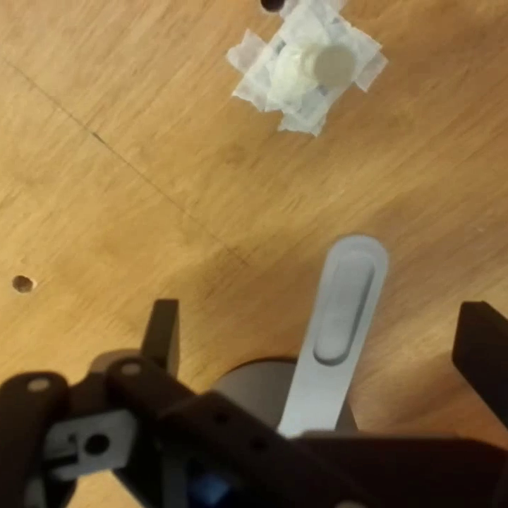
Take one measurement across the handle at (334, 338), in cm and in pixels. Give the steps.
Actual size: about 1.9 cm
Edge pixels: (306, 330), (363, 347)
Size in the image = sqrt((363 - 306)^2 + (347 - 330)^2) = 59 px
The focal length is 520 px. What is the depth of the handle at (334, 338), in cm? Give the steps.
Distance from the camera = focal length * actual size / size in the image = 520 * 1.9 / 59 = 16.7 cm
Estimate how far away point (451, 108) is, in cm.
18.4
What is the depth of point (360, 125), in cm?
18.9
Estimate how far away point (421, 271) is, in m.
0.216
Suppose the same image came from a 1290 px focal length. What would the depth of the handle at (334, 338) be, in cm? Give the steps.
Distance from the camera = focal length * actual size / size in the image = 1290 * 1.9 / 59 = 41.5 cm
